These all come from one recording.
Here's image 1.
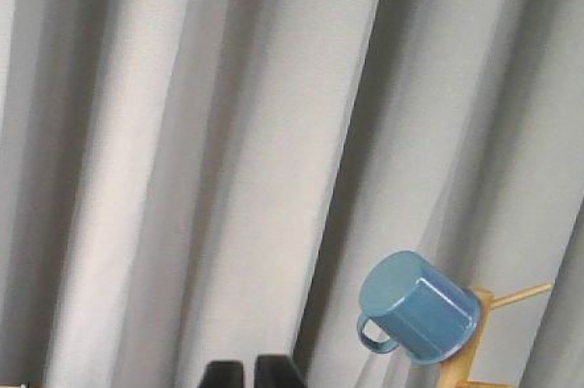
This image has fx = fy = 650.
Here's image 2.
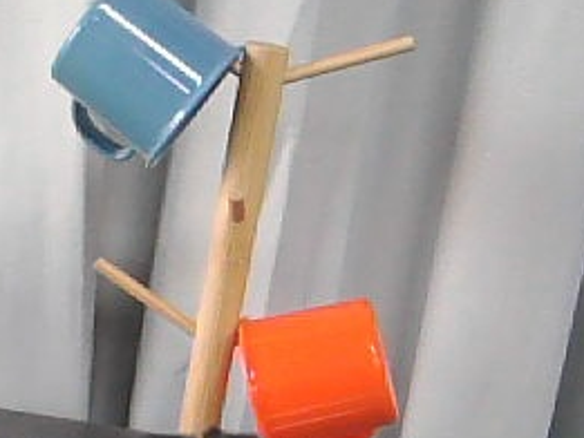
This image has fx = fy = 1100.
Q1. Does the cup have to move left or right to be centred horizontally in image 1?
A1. left

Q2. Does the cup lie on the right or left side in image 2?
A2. left

